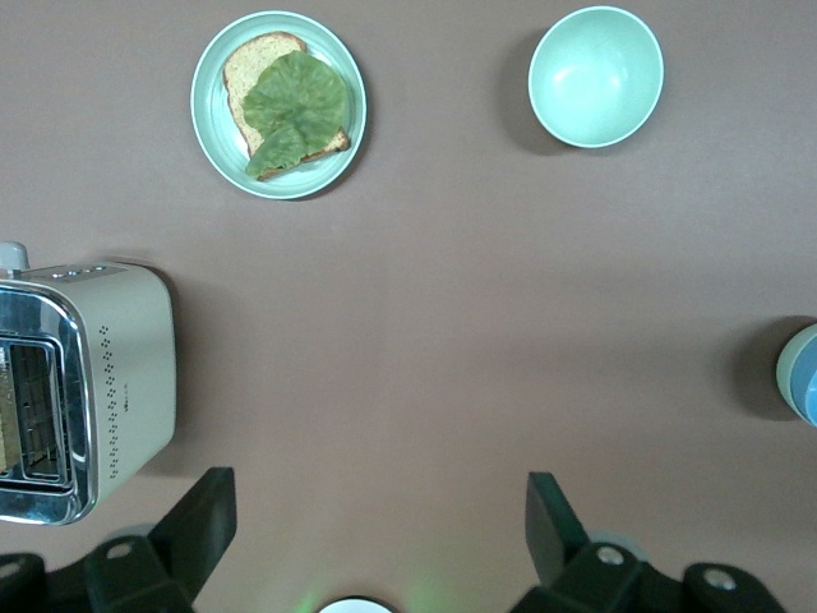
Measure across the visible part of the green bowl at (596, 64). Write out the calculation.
True size: about 13.5 cm
Edges: (529, 77), (663, 77)
Size in the image = 663 - 529 = 134 px
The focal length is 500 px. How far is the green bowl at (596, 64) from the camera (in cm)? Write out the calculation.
Distance from the camera = focal length * true size / size in the image = 500 * 13.5 / 134 = 50.4 cm
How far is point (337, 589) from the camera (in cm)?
70.2
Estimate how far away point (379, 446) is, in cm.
65.4
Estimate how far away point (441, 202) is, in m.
0.59
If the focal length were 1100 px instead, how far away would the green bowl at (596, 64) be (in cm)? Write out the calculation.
Distance from the camera = focal length * true size / size in the image = 1100 * 13.5 / 134 = 110.8 cm
